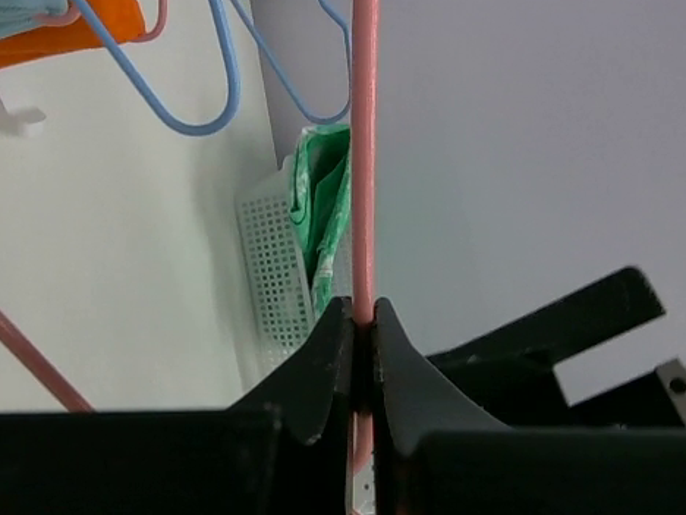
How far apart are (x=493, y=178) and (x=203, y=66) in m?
0.474

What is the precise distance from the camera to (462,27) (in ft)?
2.957

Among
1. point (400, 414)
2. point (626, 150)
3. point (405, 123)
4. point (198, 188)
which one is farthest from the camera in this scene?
point (405, 123)

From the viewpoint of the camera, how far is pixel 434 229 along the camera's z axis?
951 mm

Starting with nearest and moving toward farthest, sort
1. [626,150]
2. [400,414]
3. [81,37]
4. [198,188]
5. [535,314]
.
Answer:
1. [400,414]
2. [535,314]
3. [81,37]
4. [198,188]
5. [626,150]

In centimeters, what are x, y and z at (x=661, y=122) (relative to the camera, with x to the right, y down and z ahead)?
(47.1, -19.9, 82.2)

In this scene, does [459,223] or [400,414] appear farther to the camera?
[459,223]

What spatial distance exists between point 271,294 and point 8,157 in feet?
1.285

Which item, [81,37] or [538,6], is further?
[538,6]

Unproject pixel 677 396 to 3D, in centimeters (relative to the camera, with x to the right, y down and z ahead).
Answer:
(12.8, 5.3, 21.5)

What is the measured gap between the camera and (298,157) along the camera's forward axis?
745 millimetres

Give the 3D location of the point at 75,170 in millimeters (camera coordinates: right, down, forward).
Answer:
(-258, -84, 552)

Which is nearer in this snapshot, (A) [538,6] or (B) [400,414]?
(B) [400,414]

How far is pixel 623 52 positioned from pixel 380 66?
37.7 centimetres

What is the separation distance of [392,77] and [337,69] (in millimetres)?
98

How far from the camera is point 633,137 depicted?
0.837 meters

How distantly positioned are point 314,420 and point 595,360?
0.918 m

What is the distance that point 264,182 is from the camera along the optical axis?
786mm

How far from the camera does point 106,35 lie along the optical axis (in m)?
0.190

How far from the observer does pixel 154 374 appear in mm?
616

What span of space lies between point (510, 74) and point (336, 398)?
899mm

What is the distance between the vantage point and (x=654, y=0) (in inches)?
31.84

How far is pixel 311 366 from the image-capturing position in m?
0.098
